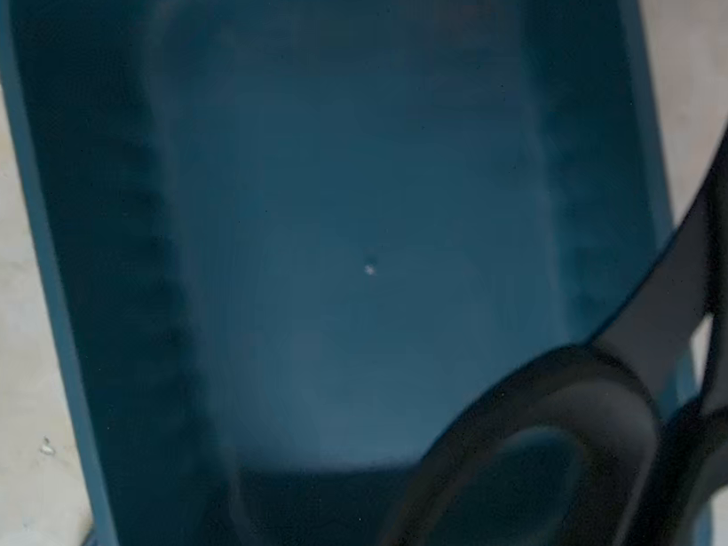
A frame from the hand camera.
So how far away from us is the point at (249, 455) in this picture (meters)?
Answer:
~0.220 m
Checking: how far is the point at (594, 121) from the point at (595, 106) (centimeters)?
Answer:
~0.4 cm
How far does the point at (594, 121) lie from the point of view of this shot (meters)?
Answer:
~0.185 m
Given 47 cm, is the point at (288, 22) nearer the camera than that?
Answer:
yes
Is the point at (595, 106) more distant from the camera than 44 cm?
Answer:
no
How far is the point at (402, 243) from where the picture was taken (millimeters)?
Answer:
~218 mm
